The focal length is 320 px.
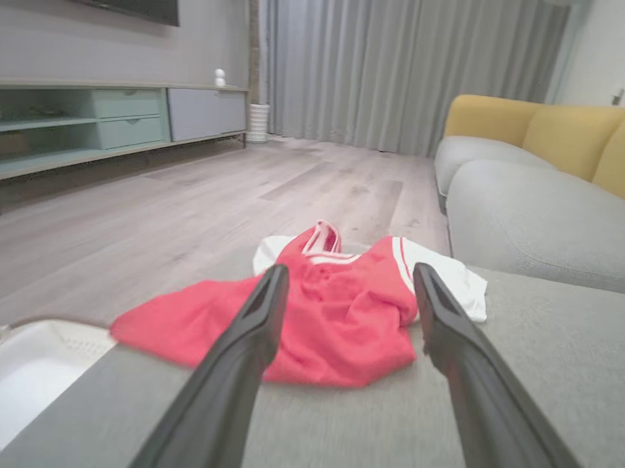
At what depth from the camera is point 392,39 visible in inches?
126.05

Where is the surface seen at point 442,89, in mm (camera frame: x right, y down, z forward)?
(1337, -1499, 3208)

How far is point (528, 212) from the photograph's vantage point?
710mm

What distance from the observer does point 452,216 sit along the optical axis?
1.26 m

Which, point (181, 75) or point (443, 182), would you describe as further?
point (181, 75)

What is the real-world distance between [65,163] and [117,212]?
1.141 ft

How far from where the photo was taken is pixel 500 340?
0.27 meters

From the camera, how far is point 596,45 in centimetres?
208.6

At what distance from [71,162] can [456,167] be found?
1.81m

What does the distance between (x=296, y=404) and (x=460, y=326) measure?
0.584 feet

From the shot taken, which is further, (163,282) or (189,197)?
(189,197)

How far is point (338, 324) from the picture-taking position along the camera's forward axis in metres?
0.26

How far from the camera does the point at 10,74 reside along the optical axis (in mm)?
1551

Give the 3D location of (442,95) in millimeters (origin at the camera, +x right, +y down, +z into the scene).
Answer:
(1346, -1441, 3228)

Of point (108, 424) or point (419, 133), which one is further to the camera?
point (419, 133)

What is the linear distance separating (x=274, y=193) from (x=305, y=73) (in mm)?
2328

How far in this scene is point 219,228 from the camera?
137.2cm

